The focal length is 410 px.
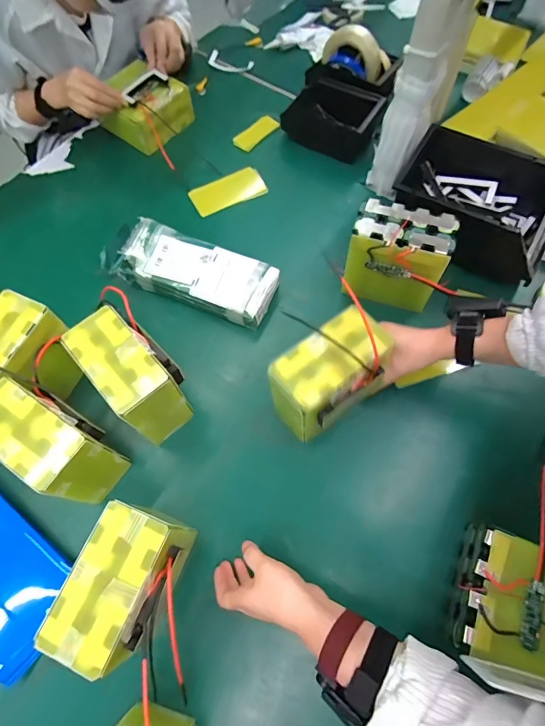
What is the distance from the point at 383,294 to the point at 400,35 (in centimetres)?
89.0

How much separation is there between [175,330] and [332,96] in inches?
21.80

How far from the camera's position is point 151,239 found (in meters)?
0.679

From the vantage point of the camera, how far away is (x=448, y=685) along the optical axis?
0.338m

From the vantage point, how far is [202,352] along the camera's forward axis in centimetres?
67.2

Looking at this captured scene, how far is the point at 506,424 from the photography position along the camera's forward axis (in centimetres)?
59.2

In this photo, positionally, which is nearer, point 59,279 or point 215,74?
point 59,279

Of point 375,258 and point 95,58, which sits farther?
point 95,58

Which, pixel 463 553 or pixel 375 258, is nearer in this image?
pixel 463 553

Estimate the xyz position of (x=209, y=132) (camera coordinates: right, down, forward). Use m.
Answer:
(-0.130, -0.480, 0.844)

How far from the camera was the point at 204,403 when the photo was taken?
0.639m

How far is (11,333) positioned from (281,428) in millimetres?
386

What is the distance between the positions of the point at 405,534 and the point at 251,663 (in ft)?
0.827

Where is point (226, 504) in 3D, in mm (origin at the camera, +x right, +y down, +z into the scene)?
(-65, 201, 576)

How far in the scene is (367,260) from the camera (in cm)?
58.7

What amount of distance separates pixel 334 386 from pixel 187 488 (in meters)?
0.267

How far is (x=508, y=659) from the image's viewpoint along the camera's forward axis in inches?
16.09

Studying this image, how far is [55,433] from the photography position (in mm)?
457

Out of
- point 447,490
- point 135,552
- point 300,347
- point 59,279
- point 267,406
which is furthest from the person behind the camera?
point 59,279

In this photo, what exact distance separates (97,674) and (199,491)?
238 mm

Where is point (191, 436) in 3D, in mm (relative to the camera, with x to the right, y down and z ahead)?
(-122, 111, 611)

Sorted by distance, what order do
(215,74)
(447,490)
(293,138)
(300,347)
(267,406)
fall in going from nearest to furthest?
(300,347), (447,490), (267,406), (293,138), (215,74)

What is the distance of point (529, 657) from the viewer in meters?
0.407
